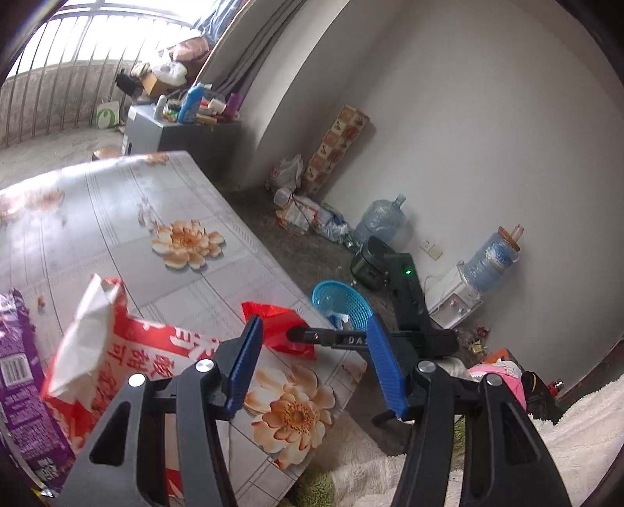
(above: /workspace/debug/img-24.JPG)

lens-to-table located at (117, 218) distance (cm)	25.6
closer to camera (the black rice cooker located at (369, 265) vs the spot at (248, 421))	spot at (248, 421)
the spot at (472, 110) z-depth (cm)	108.0
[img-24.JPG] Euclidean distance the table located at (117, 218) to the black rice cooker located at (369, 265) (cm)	117.9
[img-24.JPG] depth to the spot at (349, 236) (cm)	157.5
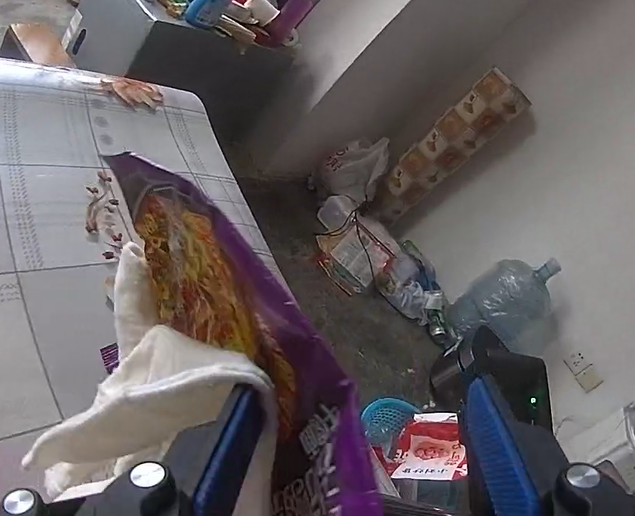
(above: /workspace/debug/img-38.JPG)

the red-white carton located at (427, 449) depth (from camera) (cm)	79.2
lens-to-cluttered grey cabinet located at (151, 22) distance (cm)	81.7
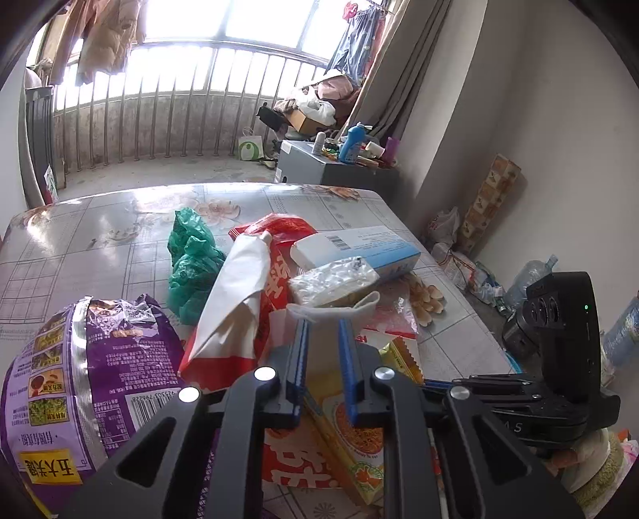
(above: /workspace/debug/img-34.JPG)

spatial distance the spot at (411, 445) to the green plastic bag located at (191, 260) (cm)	17.0
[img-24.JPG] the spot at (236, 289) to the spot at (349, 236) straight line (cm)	133.8
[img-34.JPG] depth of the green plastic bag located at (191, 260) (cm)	16.1
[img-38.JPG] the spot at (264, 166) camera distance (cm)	148.9
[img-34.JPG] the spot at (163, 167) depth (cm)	144.7
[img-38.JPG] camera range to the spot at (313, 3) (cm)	133.7
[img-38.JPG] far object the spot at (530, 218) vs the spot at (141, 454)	spot at (530, 218)
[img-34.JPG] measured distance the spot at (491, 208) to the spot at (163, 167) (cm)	228.6
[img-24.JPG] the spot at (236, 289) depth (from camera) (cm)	29.9
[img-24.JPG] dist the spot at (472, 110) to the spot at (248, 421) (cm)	184.5
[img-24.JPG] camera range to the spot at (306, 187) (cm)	167.4
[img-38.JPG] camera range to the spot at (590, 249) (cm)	143.1
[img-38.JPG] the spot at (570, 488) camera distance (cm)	6.3
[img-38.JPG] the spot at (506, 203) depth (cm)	160.9
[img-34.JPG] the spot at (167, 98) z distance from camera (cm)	128.1
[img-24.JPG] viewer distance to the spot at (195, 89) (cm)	71.6
